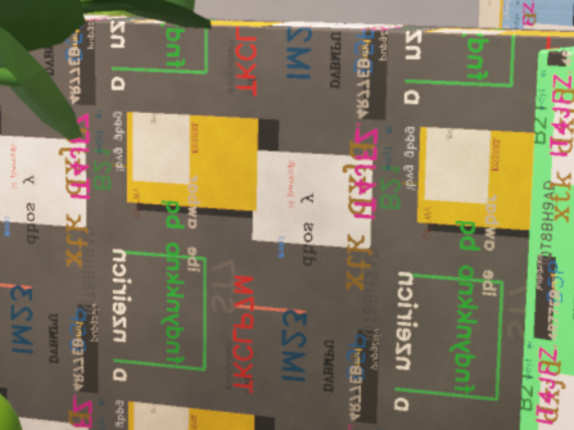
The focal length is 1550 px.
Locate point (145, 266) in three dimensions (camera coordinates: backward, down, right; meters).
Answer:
(-0.678, 0.022, -0.062)

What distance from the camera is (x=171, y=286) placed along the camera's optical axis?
2.216 ft

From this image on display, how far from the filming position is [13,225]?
2.280 ft

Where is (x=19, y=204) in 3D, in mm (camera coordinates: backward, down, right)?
(-692, -4, -119)

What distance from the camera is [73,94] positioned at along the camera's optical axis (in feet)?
2.217

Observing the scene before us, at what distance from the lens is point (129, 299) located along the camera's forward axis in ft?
2.240

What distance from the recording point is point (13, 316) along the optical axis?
27.64 inches

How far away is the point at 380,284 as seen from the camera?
2.118 feet

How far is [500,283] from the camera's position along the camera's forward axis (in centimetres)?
63.0

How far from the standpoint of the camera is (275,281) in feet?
2.165

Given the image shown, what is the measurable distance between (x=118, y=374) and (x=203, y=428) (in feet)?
0.149
